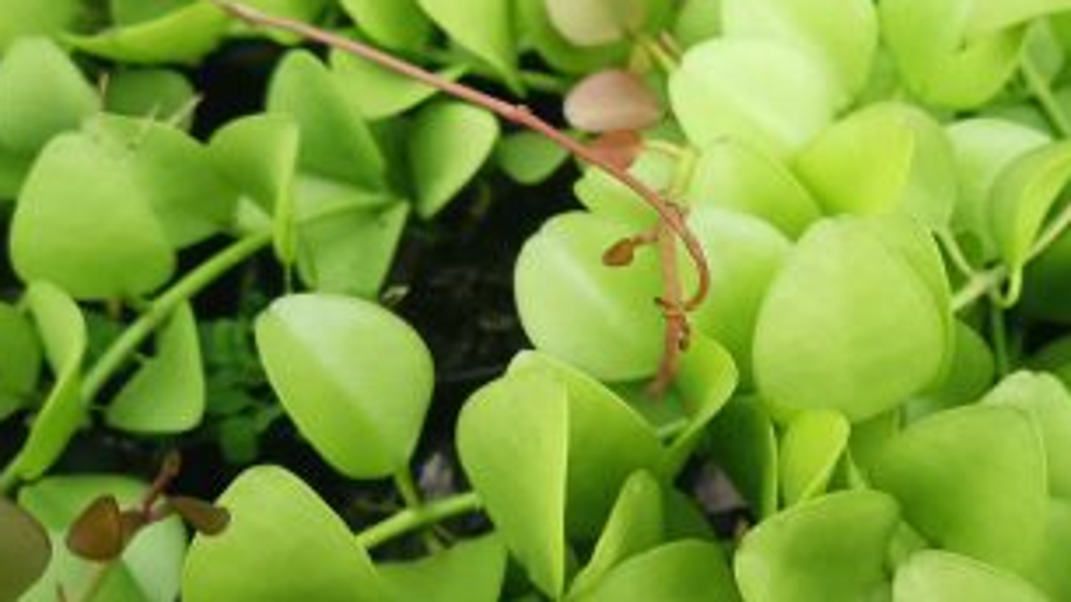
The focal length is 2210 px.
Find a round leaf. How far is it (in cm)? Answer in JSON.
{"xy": [348, 379], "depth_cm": 22.3}
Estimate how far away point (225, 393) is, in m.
0.257
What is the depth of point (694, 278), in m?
0.230
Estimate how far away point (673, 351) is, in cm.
22.5
